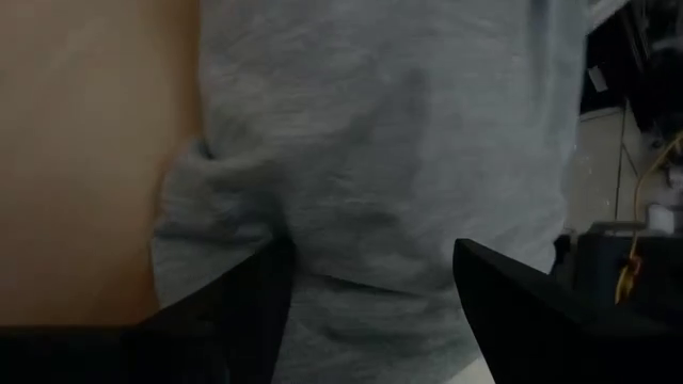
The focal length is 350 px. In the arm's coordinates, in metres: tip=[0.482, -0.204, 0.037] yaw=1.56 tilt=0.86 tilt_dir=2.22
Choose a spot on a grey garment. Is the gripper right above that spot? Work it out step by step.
Grey garment: at (392, 105)
Going straight down, the gripper lands at: (364, 255)
Error right in the picture ≈ 0.007 m
Error up in the picture ≈ 0.051 m
Picture right, in the arm's axes = (cos(yaw), sin(yaw)) = (cos(1.56), sin(1.56)) = (0.011, 1.000)
Picture up, in the arm's axes = (-sin(yaw), cos(yaw)) = (-1.000, 0.011)
Move = error right × picture right + error up × picture up = 0.007 × (0.011, 1.000) + 0.051 × (-1.000, 0.011) = (-0.051, 0.008) m
Goal = tip + move = (0.482, -0.204) + (-0.051, 0.008) = (0.431, -0.196) m
Distance to move = √((-0.051)² + 0.008²) = 0.052 m
Lined up (within 0.02 m)? 0.052 ≥ 0.02, so no
